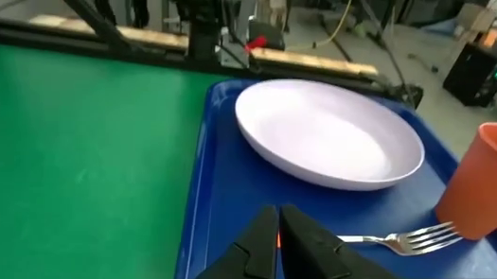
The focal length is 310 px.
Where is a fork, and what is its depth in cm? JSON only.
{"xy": [425, 240], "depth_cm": 30.8}
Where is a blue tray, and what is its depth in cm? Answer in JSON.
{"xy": [239, 183], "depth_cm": 33.3}
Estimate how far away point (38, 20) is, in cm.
58.0
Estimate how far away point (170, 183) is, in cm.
31.8
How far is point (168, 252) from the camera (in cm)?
25.6
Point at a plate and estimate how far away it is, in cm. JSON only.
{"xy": [318, 129], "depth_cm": 44.8}
